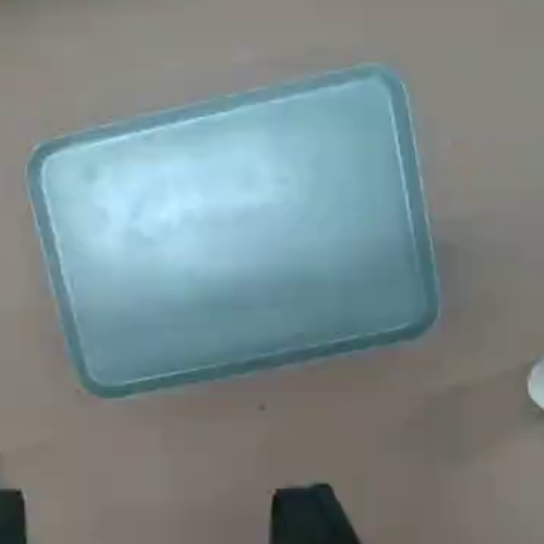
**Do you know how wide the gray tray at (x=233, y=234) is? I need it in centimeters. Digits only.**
25.1

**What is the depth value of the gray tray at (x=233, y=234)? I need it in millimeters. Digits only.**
541

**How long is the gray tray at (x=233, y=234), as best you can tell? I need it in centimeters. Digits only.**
35.3

